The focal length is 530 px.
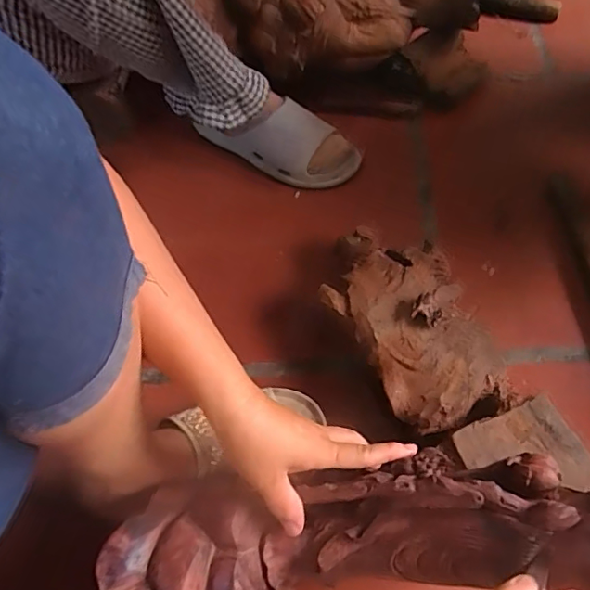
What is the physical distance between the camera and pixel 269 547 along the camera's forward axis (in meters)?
0.42

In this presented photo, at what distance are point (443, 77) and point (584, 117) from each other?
0.744ft

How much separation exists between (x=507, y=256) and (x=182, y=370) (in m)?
0.47

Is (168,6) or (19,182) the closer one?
(19,182)

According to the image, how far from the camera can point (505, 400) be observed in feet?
1.55

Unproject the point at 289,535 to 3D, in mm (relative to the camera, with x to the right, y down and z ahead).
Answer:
(1, 189, 412)

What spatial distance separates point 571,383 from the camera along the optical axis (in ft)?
1.85

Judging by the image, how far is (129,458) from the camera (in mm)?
444

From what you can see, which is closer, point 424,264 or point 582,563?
point 582,563

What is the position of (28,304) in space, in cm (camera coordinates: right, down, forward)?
(-10.0, 0.5, 23.7)

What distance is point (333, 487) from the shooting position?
399 mm

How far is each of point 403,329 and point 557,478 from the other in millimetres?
219

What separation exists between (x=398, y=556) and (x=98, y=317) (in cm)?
26.9

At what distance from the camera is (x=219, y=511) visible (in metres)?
0.41

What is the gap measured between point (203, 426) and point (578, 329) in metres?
0.45

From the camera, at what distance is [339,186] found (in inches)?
30.36

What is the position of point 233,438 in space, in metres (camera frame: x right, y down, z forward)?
(-0.038, 0.102, 0.384)

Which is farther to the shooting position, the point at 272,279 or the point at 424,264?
the point at 272,279

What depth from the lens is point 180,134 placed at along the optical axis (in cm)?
81.6

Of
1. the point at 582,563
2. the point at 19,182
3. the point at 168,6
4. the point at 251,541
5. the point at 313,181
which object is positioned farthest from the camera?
the point at 313,181

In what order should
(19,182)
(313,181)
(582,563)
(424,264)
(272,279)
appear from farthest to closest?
(313,181) > (272,279) > (424,264) > (582,563) > (19,182)

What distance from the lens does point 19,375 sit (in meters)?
0.26

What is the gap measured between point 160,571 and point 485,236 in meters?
0.54
